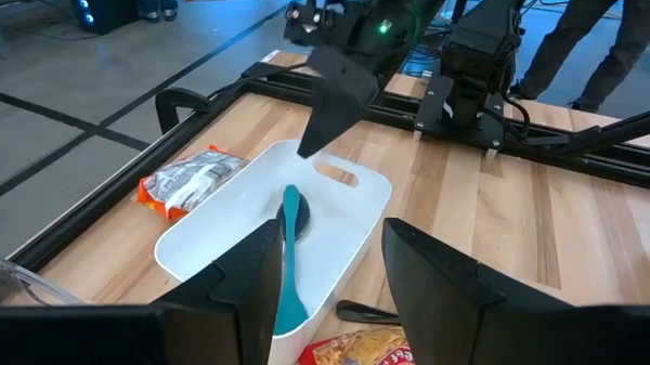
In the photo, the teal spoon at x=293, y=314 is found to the left of the gripper.
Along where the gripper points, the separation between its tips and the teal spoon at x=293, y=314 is 155 mm.
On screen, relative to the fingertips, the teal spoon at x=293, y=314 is lower.
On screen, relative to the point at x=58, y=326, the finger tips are higher.
